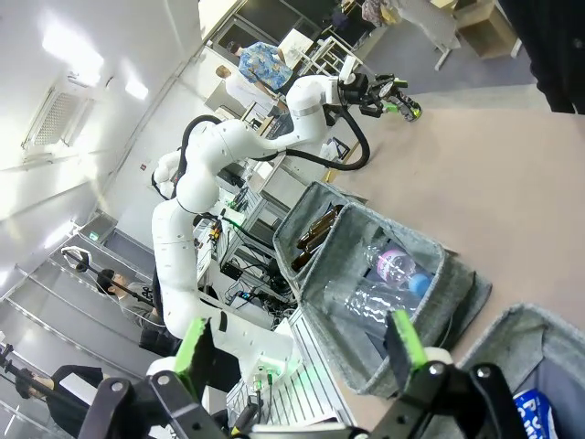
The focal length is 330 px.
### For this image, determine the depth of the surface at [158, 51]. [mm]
That's 3656 mm.

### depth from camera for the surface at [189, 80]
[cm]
The camera is 513.4 cm from the surface at [189, 80].

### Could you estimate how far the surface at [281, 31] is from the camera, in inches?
Somewhere near 205.6 in.

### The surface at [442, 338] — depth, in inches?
Roughly 14.9 in from the viewpoint.

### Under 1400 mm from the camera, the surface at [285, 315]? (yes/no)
no

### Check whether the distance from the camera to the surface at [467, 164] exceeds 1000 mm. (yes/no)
no

